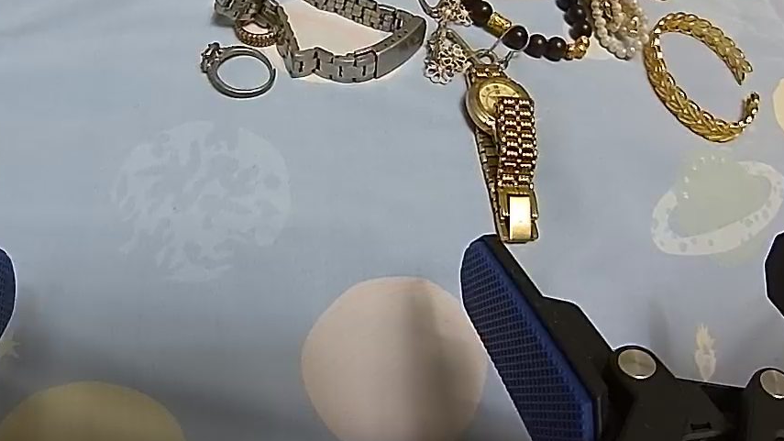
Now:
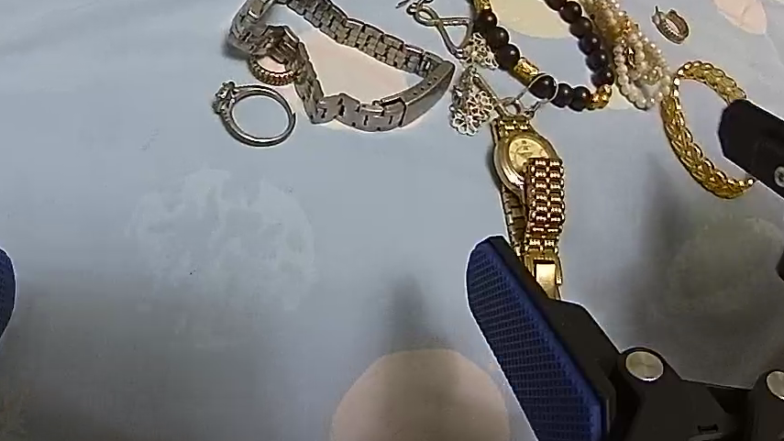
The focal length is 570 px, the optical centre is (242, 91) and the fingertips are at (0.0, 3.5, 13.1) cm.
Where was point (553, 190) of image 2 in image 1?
[524, 127]
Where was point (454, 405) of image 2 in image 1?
[425, 337]
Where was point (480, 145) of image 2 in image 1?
[454, 93]
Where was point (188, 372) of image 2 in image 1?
[167, 300]
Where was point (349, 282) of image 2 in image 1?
[321, 217]
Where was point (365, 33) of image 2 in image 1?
out of view
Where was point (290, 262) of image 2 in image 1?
[265, 199]
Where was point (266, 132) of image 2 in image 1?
[248, 85]
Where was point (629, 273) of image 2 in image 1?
[611, 210]
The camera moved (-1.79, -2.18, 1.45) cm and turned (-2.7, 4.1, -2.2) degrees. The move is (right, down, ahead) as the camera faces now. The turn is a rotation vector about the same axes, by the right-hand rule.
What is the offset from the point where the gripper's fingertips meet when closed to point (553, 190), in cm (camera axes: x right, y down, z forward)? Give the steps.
In image 1: (524, 127)
Lens distortion: too large to triangulate
Depth: about 14.5 cm
Right of the camera: about 9.0 cm
Down from the camera: about 2.8 cm
Offset = (right, down, depth) - fingertips = (9.0, 2.8, 14.5) - (0.0, 3.5, 13.1) = (9.0, -0.7, 1.4) cm
Would closing now pinch that exact spot? no
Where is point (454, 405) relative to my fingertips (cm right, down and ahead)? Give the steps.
In image 1: (425, 337)
Lens distortion: too large to triangulate
Depth: about 11.9 cm
Right of the camera: about 5.3 cm
Down from the camera: about 7.8 cm
Offset = (right, down, depth) - fingertips = (5.3, 7.8, 11.9) - (0.0, 3.5, 13.1) = (5.3, 4.3, -1.2) cm
Would closing now pinch that exact spot? no
